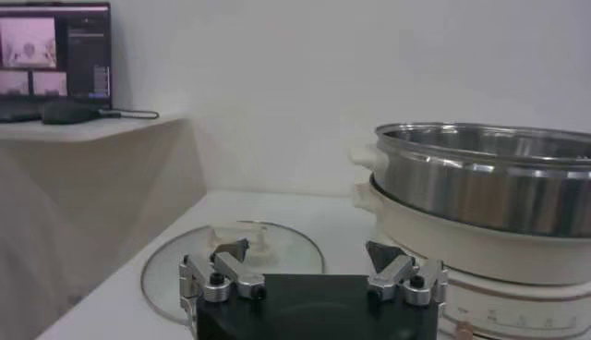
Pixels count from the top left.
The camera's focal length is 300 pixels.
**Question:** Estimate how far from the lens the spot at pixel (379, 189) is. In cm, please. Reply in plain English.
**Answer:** The camera is 40.2cm from the spot at pixel (379, 189).

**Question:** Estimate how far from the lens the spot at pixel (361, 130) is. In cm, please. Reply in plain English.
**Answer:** The camera is 75.4cm from the spot at pixel (361, 130).

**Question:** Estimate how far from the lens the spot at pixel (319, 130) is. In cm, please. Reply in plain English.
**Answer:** The camera is 76.6cm from the spot at pixel (319, 130).

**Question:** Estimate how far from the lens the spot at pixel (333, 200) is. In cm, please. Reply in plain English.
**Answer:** The camera is 76.0cm from the spot at pixel (333, 200).

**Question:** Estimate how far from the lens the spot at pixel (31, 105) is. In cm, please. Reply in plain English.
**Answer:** The camera is 70.4cm from the spot at pixel (31, 105).

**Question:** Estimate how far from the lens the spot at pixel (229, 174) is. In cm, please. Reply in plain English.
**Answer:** The camera is 82.3cm from the spot at pixel (229, 174).

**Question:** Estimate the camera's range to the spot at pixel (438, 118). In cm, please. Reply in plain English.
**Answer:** 72.3cm, roughly.

